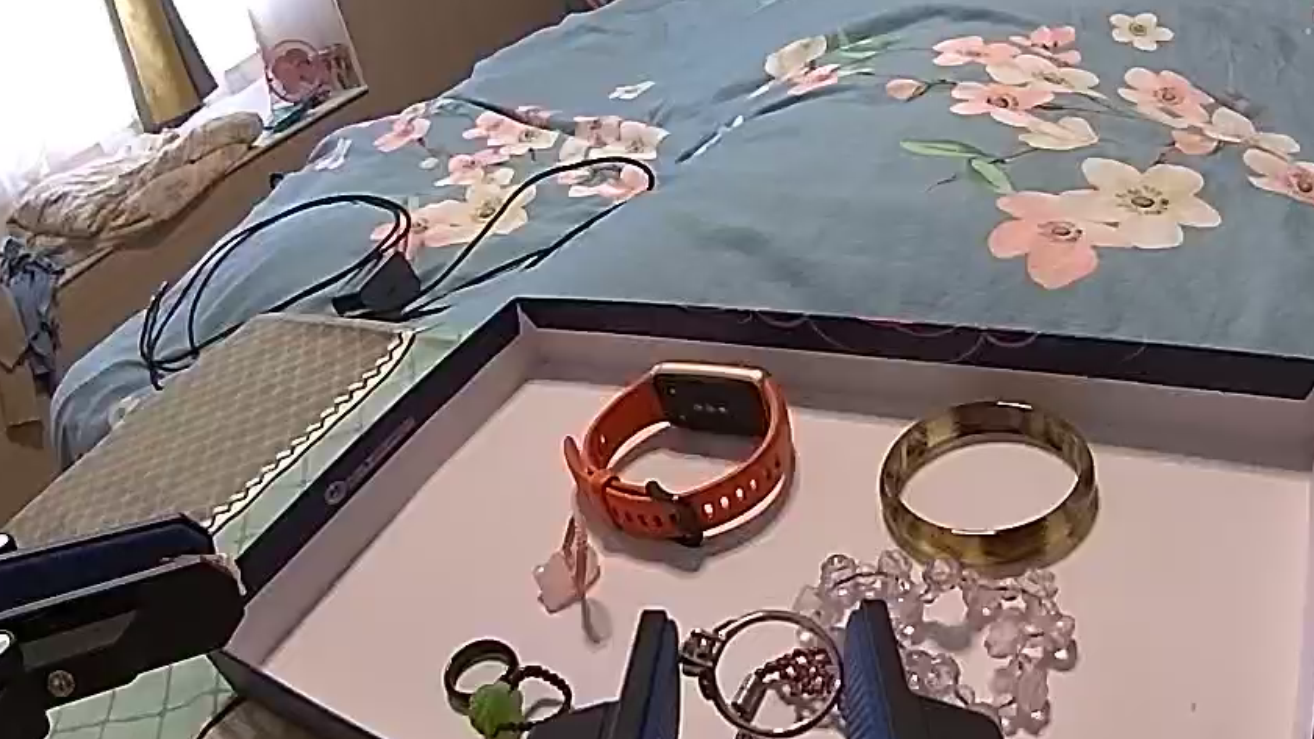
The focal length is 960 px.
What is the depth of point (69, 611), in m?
0.134
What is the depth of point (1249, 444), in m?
0.255
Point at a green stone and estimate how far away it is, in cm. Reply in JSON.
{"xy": [494, 706], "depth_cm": 23.2}
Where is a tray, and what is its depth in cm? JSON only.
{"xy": [1197, 714], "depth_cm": 19.6}
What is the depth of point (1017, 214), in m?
0.514
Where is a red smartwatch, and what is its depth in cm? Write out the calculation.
Location: (675, 397)
Endpoints: (594, 516), (779, 390)
Span in pixels = √((779 - 594)² + (516 - 390)²) = 224 px
True span ≈ 6.8 cm
Depth = focal length × true span / span in pixels = 960 × 6.8 / 224 = 29.1 cm
